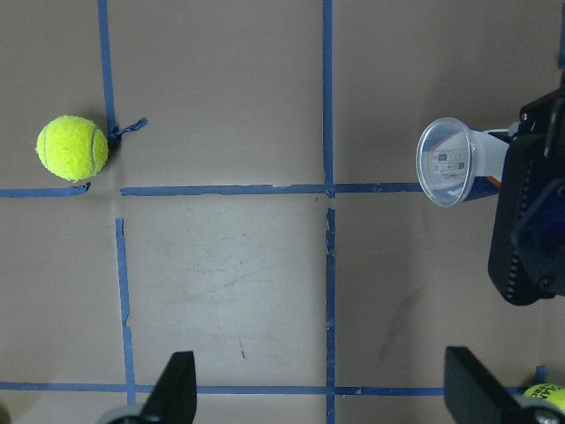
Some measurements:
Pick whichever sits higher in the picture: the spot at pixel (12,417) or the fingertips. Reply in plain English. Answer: The fingertips are higher in the picture.
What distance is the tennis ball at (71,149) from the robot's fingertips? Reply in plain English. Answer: About 35.0 centimeters.
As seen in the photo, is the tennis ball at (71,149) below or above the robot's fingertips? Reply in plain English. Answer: The tennis ball at (71,149) appears above the robot's fingertips in the photo.
